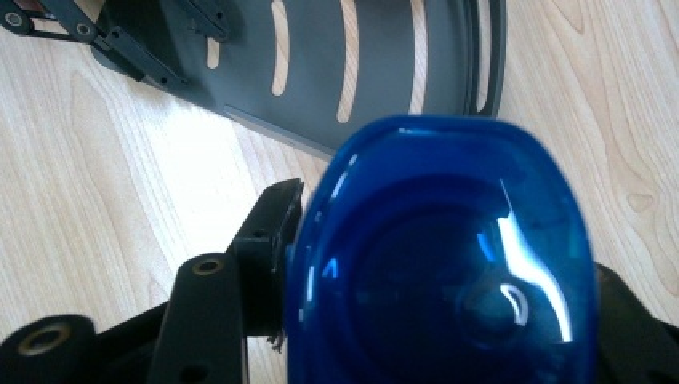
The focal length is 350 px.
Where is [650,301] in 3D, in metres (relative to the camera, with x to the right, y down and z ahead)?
(0.182, 0.064, 0.202)

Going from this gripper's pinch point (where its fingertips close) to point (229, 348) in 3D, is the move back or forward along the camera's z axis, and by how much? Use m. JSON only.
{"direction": "back", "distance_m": 0.057}

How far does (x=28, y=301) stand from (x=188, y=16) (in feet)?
0.614

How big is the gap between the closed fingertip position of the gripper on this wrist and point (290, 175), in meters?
0.096

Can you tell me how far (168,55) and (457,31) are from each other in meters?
0.166

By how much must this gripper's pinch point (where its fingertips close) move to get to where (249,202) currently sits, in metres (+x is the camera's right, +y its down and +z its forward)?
(-0.060, 0.000, 0.087)

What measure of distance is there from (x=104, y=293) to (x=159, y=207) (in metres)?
0.059

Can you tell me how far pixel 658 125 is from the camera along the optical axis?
0.663ft

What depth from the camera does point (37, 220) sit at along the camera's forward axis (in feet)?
0.650

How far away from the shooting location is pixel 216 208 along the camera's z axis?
19.9 cm

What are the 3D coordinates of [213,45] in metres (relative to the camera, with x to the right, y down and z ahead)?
(-0.072, -0.084, 0.199)

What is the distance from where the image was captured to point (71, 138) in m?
0.199

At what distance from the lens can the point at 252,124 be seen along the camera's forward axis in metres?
0.199

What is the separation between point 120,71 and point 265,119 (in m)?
0.087

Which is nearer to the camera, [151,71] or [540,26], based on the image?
[151,71]

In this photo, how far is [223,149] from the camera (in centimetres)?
19.9

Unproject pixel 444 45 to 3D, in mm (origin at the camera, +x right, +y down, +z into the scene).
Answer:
(60, -84, 199)

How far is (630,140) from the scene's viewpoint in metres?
0.202

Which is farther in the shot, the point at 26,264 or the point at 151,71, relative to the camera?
the point at 26,264

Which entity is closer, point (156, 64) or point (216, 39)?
point (156, 64)

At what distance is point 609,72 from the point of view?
20.2 centimetres

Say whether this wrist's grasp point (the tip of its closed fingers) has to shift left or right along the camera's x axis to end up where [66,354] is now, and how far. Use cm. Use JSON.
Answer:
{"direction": "left", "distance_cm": 5.2}

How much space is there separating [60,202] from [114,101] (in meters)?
0.066

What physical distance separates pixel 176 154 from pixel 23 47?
0.108 metres

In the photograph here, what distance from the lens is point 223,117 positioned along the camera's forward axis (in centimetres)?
20.0
